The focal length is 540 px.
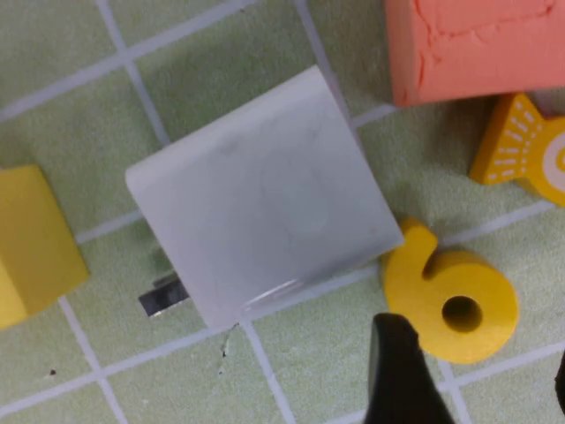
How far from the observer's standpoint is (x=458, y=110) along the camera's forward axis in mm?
140

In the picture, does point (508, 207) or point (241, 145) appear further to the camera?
point (508, 207)

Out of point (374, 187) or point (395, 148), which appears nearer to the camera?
point (374, 187)

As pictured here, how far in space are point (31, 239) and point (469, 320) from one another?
0.369 ft

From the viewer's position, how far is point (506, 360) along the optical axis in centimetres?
15.2

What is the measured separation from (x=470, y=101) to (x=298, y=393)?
0.094 metres

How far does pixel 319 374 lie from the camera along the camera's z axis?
15.7cm

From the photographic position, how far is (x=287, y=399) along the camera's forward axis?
158 mm

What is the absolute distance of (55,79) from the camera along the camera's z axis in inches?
5.82

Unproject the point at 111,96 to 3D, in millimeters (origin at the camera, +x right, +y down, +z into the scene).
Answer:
(-47, -33, 148)

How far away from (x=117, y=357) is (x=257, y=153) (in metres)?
0.083

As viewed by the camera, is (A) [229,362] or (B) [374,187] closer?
(B) [374,187]

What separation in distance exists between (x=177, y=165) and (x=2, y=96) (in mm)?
67

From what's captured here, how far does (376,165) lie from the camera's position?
144 mm

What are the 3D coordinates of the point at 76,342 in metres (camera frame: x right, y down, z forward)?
(-0.062, 0.037, 0.160)

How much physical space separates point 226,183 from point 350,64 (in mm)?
49

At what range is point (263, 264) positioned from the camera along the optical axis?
0.121 meters

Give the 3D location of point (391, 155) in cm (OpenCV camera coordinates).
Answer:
(2.9, -1.7, 14.3)

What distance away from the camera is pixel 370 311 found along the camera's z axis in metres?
0.152

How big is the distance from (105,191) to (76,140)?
1.6 centimetres

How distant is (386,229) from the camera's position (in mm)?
119
